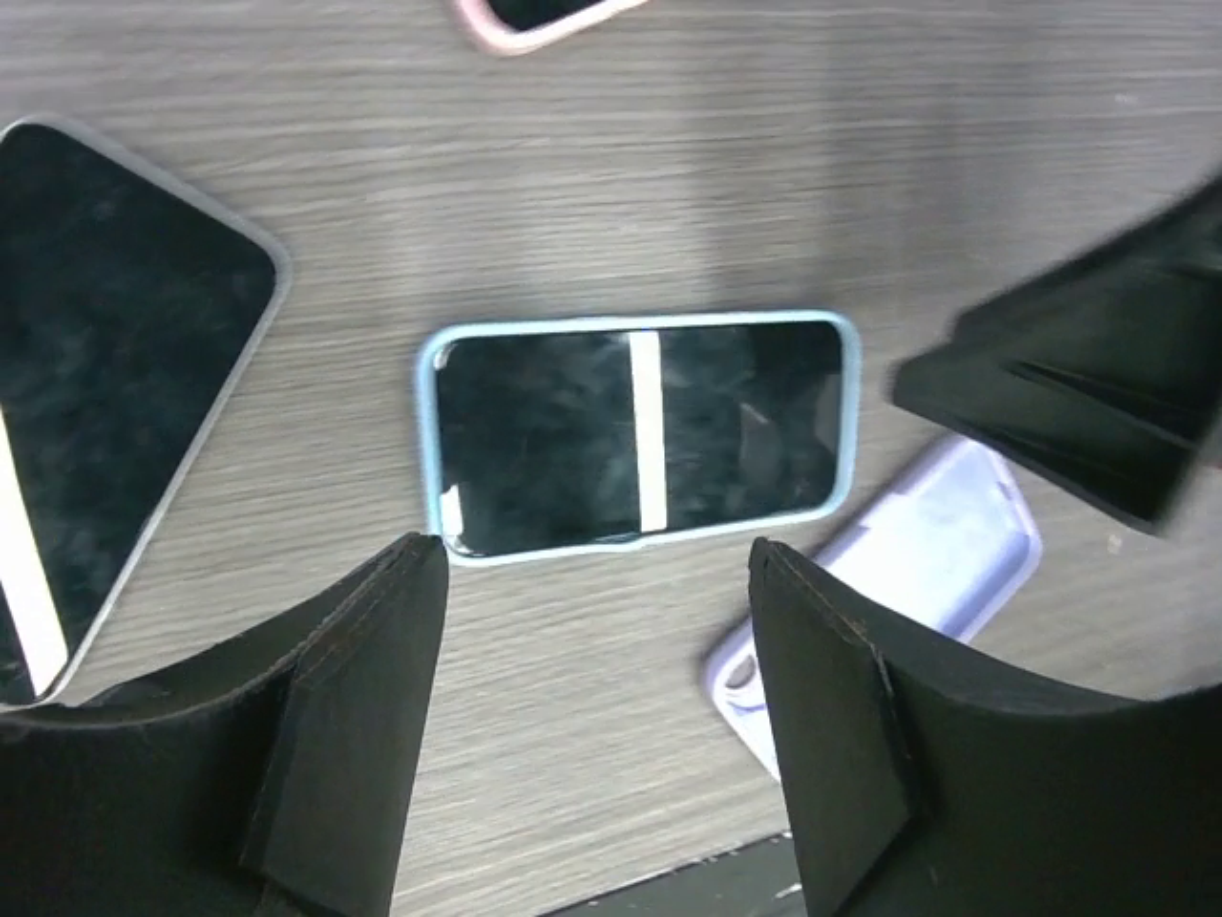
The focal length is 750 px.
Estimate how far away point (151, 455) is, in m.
0.201
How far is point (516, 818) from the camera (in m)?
0.274
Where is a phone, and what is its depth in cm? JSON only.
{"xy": [579, 434], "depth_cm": 23.8}
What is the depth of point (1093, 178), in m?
0.300
